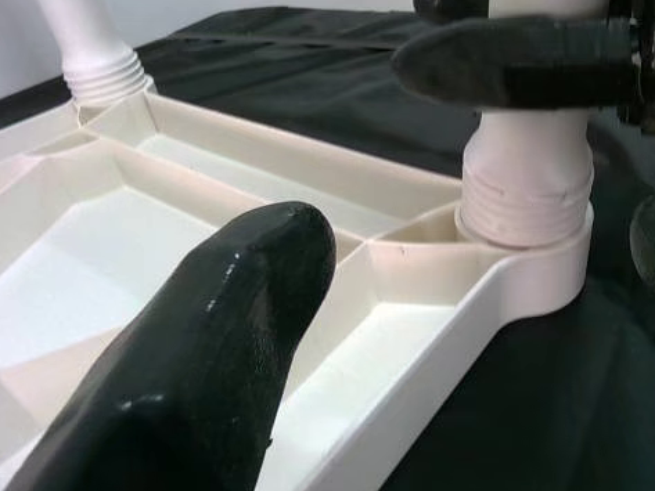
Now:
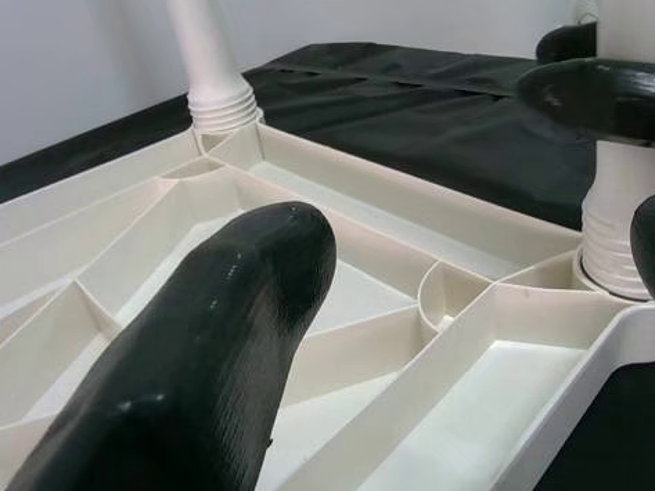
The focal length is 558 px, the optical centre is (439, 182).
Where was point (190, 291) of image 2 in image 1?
on the gripper
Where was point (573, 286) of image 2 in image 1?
[454, 240]
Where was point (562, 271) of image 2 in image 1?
[447, 227]
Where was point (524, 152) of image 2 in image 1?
[430, 109]
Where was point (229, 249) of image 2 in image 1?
on the gripper
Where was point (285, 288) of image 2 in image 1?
on the gripper
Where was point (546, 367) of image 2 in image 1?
[426, 328]
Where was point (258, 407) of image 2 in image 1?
on the gripper
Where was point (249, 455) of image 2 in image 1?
on the gripper
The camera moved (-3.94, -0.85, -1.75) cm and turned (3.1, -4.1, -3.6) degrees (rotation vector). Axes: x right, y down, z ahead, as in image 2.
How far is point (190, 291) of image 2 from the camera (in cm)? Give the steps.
In image 1: it moves with the camera, so can't triangulate
Estimated depth ≈ 6.6 cm
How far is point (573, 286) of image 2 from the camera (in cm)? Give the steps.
In image 1: (454, 240)
Lens distortion: small
With the camera's turn undone = (454, 240) rotated by (-3.1, 4.1, 3.6) degrees = (490, 273)
Shift in x = 490 − 573 = -83 px
Pixels from centre = 490 − 439 = 51 px
Depth = (focal length × move right − pixels from centre × move ahead) / shift = (558 × (-3.94) − 51 × (-1.75)) / (-83) = (-2198.52 − (-89.25)) / (-83) = -2109.27 / (-83) = 25.4 cm
